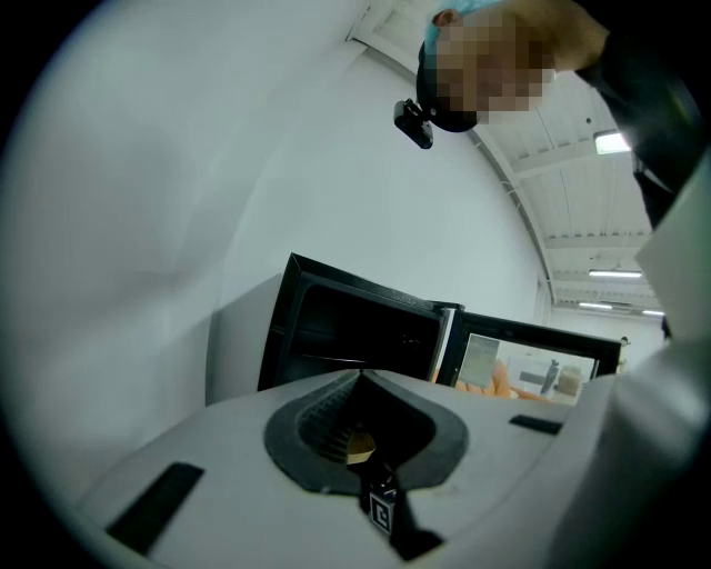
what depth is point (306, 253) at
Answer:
53.7 centimetres.
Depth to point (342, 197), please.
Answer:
59.6 centimetres.
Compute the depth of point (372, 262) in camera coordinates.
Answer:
66.2 centimetres.
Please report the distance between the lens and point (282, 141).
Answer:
47.7 centimetres.
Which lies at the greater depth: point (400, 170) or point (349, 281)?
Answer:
Point (400, 170).
